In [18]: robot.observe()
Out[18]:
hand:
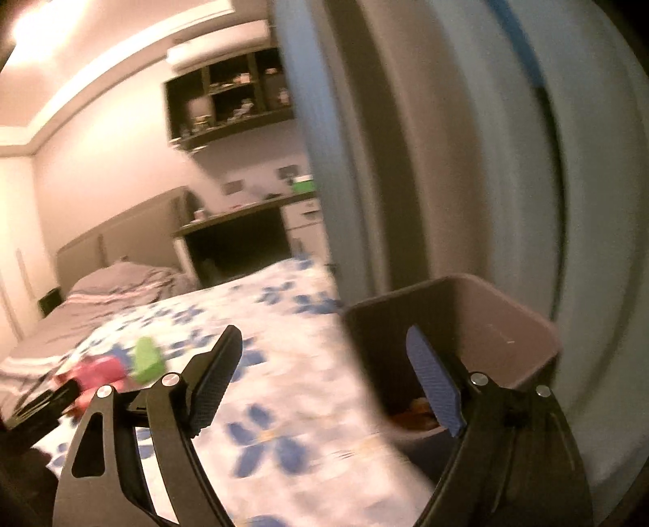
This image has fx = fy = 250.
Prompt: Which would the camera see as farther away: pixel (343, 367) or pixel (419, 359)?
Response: pixel (343, 367)

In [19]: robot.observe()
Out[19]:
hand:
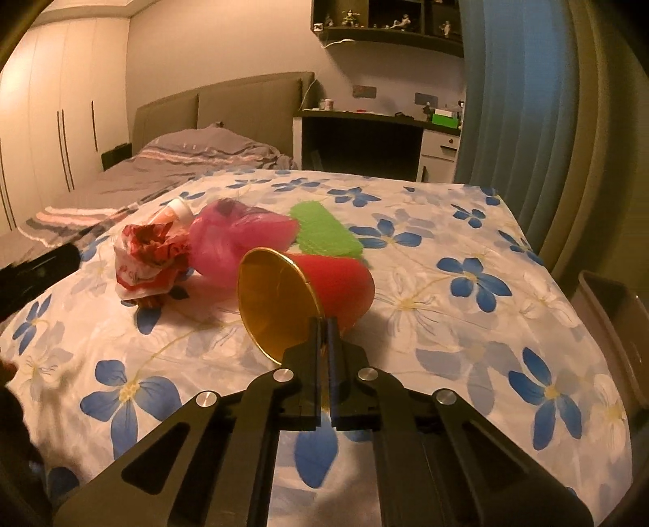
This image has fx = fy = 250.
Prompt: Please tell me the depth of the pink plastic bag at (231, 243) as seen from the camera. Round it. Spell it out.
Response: eight inches

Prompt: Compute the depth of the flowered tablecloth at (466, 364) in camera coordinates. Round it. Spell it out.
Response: seven inches

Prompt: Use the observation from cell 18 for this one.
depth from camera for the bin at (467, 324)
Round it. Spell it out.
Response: fourteen inches

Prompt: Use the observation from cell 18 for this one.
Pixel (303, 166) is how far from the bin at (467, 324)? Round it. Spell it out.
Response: seventy-one inches

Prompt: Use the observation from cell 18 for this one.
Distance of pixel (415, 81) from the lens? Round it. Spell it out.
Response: eleven inches

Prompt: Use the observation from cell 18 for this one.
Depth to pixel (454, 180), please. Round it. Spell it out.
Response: thirteen inches

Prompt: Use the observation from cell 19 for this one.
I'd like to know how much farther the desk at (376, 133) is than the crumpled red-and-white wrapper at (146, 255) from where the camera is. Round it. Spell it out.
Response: forty-four inches

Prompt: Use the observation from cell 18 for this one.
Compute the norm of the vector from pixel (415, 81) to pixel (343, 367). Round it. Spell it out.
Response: sixteen inches

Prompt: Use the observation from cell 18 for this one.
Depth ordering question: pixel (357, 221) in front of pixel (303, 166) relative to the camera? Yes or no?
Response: yes

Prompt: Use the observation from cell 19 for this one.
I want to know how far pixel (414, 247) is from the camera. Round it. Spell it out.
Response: twelve inches

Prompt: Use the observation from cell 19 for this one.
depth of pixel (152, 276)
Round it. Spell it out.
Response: seven inches

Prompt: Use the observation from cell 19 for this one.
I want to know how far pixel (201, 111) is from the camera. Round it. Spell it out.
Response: sixty inches

